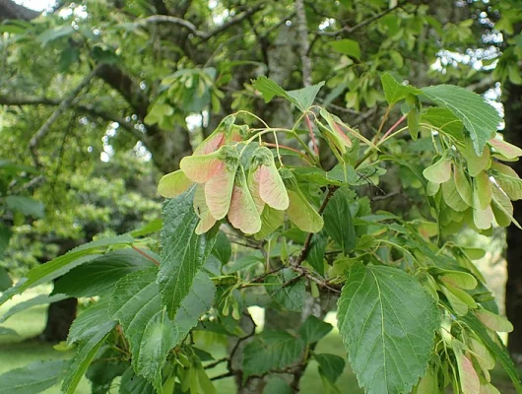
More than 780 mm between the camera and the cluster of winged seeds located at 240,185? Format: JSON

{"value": false}

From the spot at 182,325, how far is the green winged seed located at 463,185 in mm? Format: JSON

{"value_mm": 155}

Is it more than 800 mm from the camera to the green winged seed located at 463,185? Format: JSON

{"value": false}

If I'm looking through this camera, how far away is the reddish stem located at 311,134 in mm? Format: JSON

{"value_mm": 441}

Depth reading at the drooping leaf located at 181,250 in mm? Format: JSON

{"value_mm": 377}

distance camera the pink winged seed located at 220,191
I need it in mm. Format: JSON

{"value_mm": 366}

